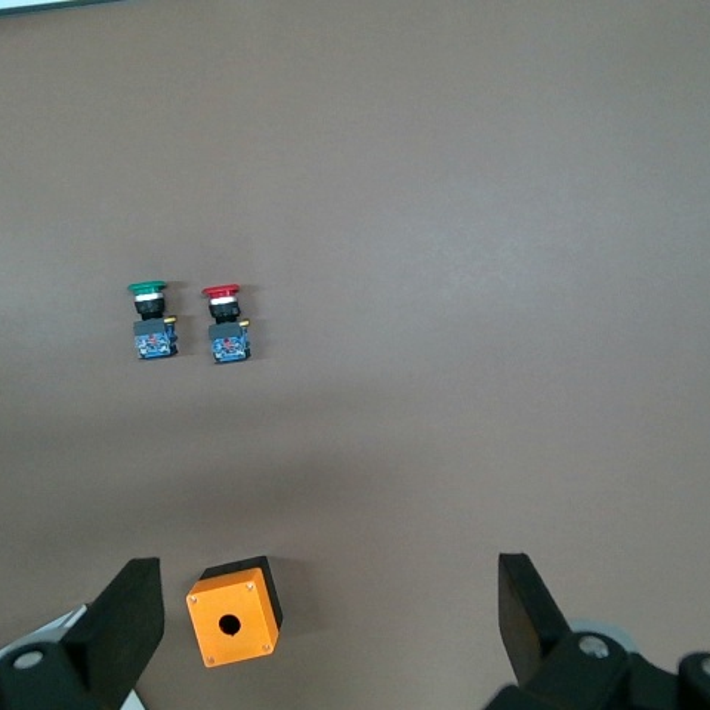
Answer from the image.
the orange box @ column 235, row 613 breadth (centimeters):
8.7
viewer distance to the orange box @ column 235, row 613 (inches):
22.3
